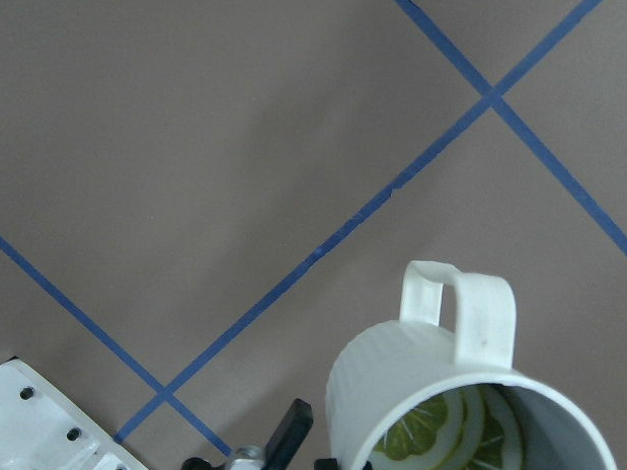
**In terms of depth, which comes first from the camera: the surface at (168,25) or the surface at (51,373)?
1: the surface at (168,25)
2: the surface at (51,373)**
1

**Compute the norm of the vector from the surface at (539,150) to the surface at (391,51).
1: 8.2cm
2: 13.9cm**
2

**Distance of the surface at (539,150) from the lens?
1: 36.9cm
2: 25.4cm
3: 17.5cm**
1

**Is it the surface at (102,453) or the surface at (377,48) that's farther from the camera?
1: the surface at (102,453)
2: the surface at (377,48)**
1

